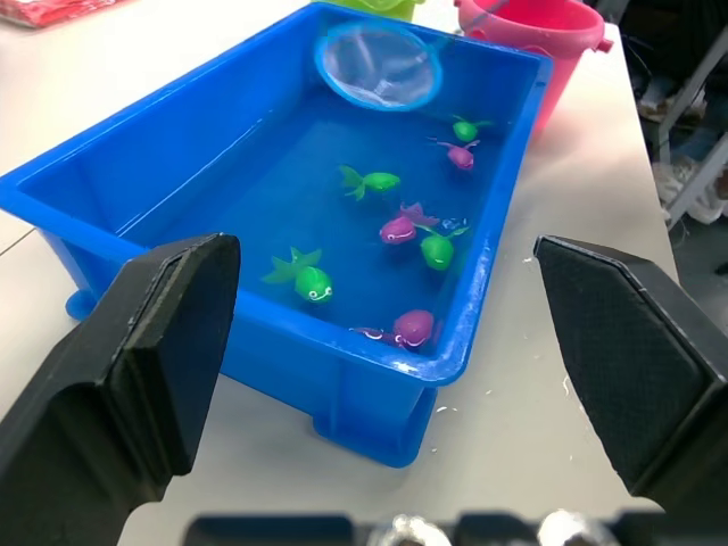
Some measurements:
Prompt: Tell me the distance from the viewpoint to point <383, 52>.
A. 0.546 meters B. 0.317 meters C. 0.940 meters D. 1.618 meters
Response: B

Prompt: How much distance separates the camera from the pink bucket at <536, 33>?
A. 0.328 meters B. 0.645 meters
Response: A

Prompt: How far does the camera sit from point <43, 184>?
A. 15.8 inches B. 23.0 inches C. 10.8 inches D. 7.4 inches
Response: D

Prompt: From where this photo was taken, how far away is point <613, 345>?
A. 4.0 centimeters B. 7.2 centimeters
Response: B

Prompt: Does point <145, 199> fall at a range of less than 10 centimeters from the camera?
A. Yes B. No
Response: B

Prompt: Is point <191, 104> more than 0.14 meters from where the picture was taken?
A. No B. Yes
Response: B

